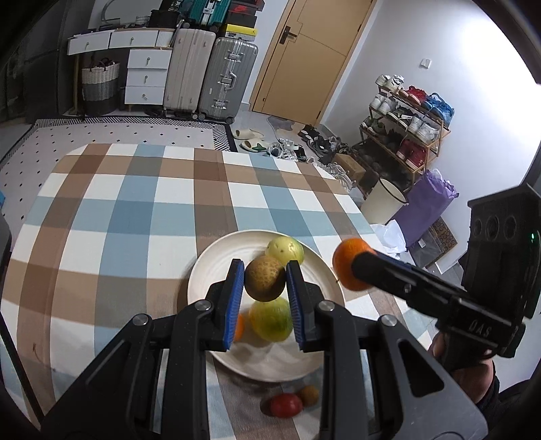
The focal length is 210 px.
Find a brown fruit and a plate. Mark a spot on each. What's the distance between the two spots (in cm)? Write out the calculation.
Brown fruit: pixel (264, 278), depth ~ 12.4 cm
Plate: pixel (203, 271), depth ~ 22.6 cm
Gap across the image ~ 7.6 cm
Depth gap = 22.6 - 12.4 = 10.2 cm
Straight-line distance = sqrt(gap across the image**2 + depth gap**2) = sqrt(7.6**2 + 10.2**2) = 12.7 cm
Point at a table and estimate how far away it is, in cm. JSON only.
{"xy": [135, 217], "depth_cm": 25.9}
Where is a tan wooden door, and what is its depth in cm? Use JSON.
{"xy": [314, 58], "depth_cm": 178.4}
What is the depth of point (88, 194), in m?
0.246
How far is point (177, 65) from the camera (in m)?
1.185
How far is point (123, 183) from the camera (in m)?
0.291
